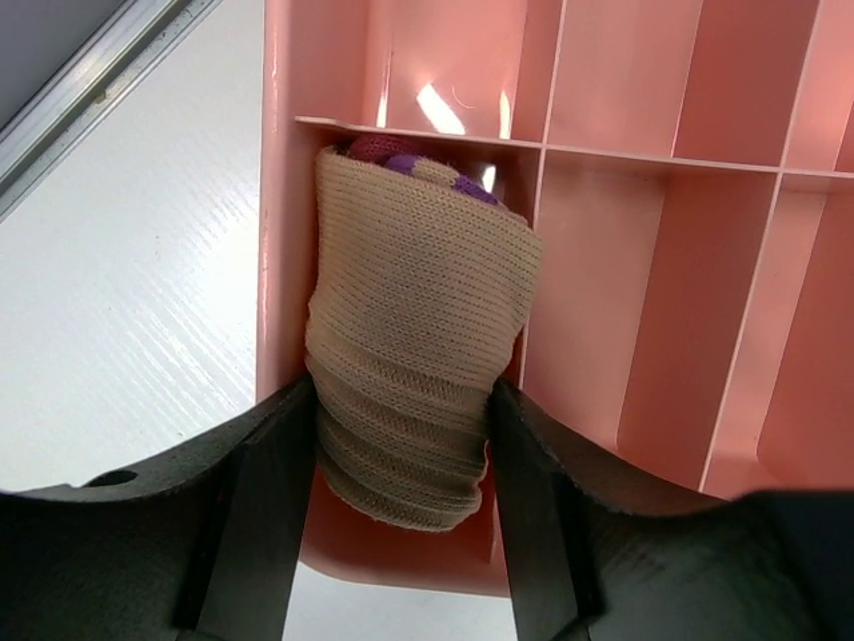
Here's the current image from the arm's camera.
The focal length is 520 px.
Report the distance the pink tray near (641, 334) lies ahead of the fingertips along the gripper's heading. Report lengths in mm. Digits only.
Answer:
43
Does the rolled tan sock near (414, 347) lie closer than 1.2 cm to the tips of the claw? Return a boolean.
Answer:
False
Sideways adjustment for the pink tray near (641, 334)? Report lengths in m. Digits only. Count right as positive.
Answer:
+0.088
